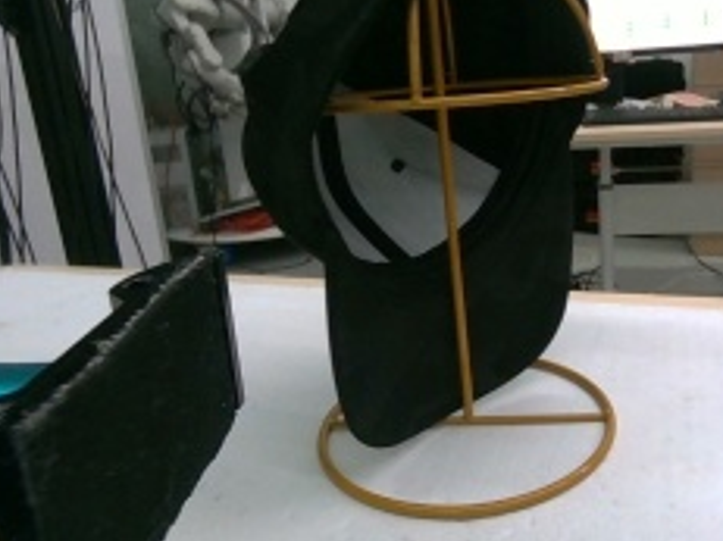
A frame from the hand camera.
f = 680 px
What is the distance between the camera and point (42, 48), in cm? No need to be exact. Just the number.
139
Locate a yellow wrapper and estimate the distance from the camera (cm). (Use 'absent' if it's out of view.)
absent
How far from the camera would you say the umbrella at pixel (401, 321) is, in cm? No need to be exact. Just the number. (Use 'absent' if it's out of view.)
absent
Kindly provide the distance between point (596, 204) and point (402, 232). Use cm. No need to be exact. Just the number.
264
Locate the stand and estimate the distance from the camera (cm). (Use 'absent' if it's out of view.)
(461, 336), 35cm
